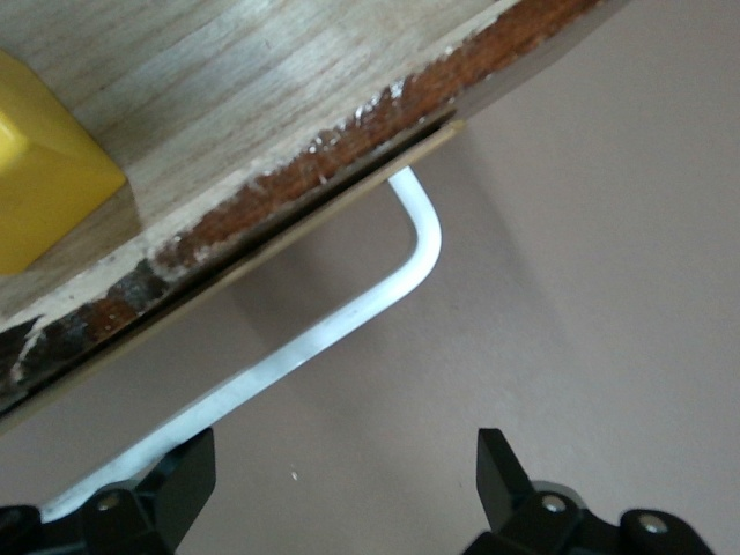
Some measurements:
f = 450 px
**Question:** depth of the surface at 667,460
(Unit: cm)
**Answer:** 29.1

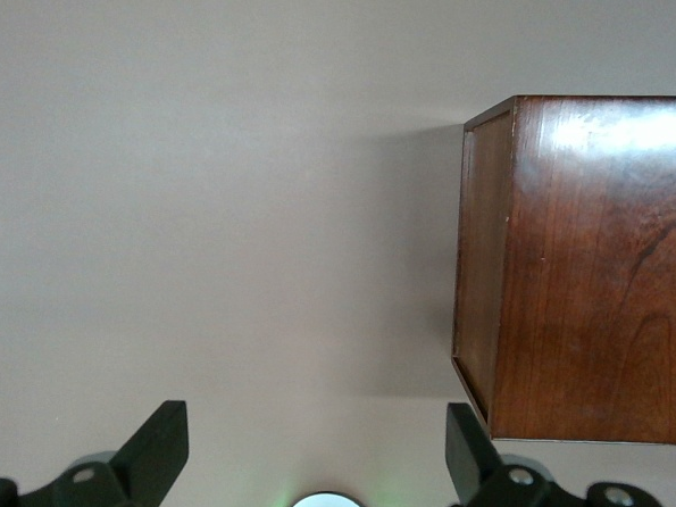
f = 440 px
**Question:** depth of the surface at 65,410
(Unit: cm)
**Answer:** 70.9

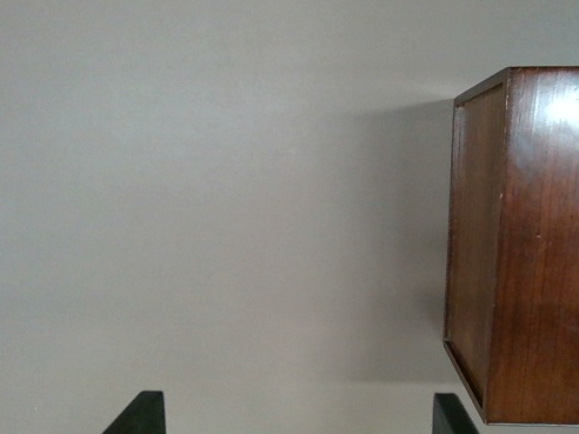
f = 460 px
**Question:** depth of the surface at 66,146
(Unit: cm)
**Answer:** 67.2

